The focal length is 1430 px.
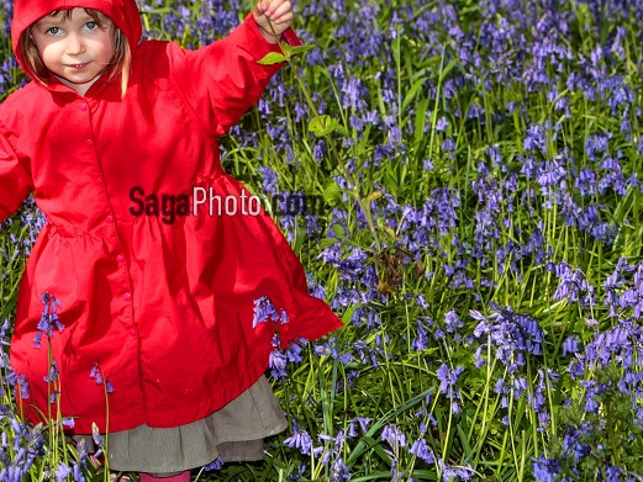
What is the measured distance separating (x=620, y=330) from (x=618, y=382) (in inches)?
6.9

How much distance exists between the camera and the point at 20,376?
3.38m

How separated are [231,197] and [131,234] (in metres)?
0.25

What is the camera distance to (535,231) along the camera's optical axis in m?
4.03

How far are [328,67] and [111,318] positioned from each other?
6.49 feet

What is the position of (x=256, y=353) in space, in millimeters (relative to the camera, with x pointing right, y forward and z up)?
(-156, 3384, -265)

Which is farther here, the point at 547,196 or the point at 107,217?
the point at 547,196

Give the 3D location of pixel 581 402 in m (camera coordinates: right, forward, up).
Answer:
(0.59, 3.32, -0.37)

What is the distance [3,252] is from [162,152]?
899 mm

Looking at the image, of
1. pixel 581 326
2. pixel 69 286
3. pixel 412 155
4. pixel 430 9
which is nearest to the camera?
pixel 69 286

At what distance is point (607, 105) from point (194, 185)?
203 cm

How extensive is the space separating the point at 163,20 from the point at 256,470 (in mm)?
2123

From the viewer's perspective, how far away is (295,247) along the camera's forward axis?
4.15 m

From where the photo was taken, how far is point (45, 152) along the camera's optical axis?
326 centimetres

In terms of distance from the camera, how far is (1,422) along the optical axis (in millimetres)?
3059

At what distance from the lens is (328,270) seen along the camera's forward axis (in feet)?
13.2

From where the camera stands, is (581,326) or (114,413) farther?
(581,326)

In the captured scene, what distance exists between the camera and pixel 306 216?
4.28 meters

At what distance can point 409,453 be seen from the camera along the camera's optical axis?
3.23 metres

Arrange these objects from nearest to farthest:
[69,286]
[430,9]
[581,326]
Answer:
[69,286]
[581,326]
[430,9]

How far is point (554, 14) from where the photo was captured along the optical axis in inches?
216

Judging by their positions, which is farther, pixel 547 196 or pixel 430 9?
pixel 430 9

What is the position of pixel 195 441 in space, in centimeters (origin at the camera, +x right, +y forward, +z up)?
(-29, 332, -47)
